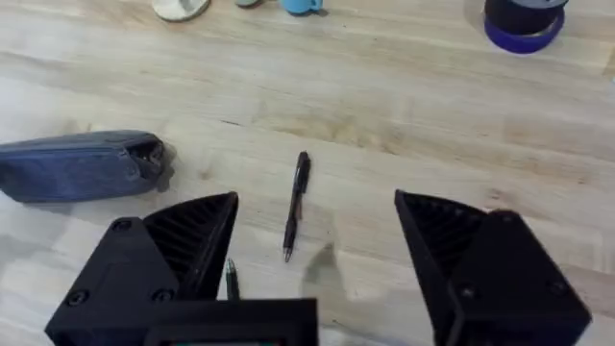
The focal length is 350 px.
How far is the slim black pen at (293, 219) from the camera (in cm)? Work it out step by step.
Physical size: about 14.3 cm
Opposite edges: (287, 262), (305, 152)
Apparent size = sqrt((305 - 287)^2 + (262 - 152)^2) = 111 px
Distance = focal length * physical size / apparent size = 350 * 14.3 / 111 = 45.1 cm
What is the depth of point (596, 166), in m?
0.430
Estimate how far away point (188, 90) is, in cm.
53.0
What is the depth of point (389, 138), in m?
0.470
